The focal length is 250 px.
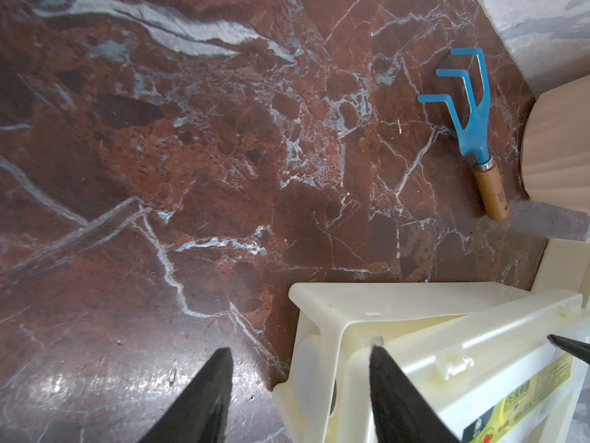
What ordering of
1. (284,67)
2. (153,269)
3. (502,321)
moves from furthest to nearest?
(502,321)
(284,67)
(153,269)

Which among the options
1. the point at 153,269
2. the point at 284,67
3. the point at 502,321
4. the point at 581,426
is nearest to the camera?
the point at 153,269

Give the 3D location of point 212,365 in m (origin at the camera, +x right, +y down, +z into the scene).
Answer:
(-0.028, 0.045, 0.084)

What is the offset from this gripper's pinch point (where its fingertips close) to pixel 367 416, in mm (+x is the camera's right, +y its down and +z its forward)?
(30, 32, 15)

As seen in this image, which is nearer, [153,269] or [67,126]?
[67,126]

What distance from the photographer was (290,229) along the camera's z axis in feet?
0.585

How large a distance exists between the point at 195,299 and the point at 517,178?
447 mm

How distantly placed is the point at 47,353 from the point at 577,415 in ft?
3.222

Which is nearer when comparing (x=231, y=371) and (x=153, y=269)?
(x=231, y=371)

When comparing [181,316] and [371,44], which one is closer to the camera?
[181,316]

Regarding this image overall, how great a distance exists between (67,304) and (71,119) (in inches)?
3.23

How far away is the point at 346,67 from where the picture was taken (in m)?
0.184

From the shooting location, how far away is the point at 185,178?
14.1 cm

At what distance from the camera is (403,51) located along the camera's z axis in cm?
21.0

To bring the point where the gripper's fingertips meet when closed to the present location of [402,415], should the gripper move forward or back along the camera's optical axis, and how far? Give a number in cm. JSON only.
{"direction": "back", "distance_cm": 3.1}

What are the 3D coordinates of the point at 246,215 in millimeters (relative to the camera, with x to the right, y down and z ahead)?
(-31, -4, 161)

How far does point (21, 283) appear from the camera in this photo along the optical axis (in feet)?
0.372

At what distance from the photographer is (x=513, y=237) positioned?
0.374 metres

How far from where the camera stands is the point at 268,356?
183mm

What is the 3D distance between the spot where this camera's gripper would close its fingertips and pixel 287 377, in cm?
11.7

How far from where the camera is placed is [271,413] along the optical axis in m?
0.190

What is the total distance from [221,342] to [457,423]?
0.140m

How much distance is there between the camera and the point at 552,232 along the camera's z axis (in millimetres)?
460

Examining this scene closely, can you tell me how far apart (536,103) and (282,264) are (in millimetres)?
418

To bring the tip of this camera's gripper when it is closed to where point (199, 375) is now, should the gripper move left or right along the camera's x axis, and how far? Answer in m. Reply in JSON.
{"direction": "left", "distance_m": 0.032}

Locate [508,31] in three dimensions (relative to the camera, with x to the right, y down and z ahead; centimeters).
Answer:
(27.4, -22.9, 31.1)

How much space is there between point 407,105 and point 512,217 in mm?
280
